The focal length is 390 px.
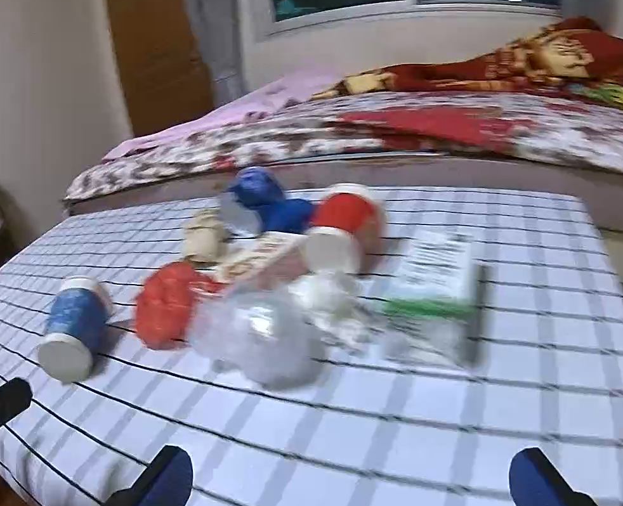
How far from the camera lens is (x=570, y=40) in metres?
1.05

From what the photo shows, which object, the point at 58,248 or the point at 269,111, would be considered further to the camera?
the point at 269,111

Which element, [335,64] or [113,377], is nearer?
[113,377]

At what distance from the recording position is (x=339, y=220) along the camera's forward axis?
0.34m

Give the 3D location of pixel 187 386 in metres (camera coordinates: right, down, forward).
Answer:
(-0.092, 0.092, 0.260)

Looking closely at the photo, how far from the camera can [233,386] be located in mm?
251

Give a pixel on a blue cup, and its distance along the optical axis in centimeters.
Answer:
[250,199], 43.4 centimeters

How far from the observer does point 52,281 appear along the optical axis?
535 mm

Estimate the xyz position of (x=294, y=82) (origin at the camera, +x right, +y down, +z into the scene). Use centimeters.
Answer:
(-9.3, -81.6, 172.4)

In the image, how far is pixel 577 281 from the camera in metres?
0.28

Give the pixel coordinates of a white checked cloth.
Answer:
(472, 408)

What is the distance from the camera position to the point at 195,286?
326 millimetres

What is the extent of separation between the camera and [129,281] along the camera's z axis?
457 millimetres

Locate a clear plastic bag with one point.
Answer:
[260, 338]

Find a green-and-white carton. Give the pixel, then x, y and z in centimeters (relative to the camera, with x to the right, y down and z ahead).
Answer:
(438, 275), at (8.5, 1.4, 25.3)

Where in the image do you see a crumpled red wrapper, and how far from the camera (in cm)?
(168, 304), 30.6 cm

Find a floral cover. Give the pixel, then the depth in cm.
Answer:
(536,142), 50.2 cm

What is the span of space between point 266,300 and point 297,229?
17.1 centimetres

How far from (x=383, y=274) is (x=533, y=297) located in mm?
132

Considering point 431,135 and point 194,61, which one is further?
point 194,61

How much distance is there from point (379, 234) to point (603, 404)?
0.814ft

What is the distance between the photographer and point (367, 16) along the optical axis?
1805mm

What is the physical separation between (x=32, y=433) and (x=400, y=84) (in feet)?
4.58
